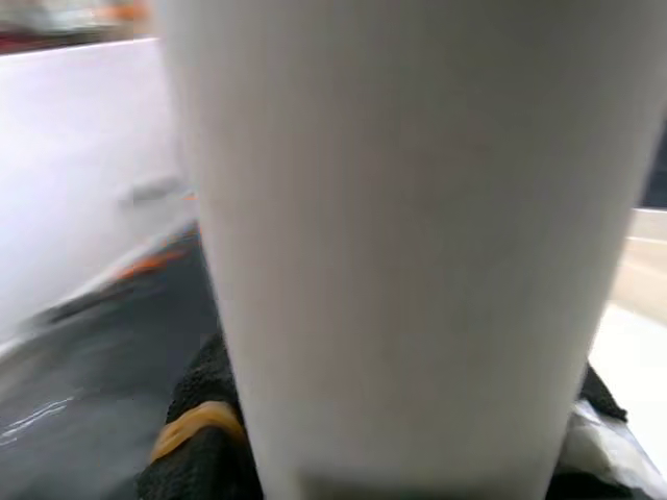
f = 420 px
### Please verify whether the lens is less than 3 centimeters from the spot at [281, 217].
no

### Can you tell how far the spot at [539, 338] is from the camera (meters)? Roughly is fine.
0.06 meters

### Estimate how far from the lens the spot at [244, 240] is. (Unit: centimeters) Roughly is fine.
5 centimeters

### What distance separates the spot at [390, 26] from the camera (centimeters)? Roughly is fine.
4 centimeters

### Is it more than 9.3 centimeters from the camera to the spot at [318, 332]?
no

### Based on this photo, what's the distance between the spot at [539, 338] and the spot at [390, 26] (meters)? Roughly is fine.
0.04 meters

